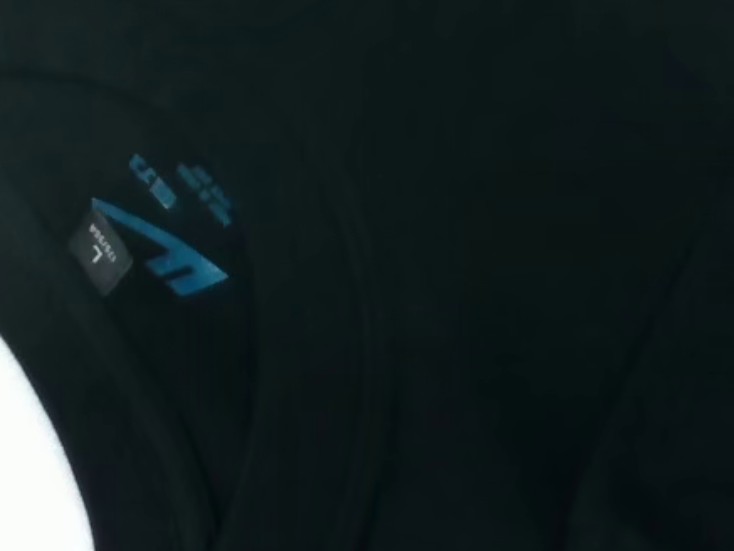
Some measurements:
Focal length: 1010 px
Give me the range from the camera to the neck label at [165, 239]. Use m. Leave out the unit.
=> 0.244
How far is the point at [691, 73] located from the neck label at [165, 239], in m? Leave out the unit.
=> 0.127
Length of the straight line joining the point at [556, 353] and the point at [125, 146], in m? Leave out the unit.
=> 0.114
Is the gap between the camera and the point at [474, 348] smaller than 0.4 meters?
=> yep
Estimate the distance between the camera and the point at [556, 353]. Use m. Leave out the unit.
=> 0.222
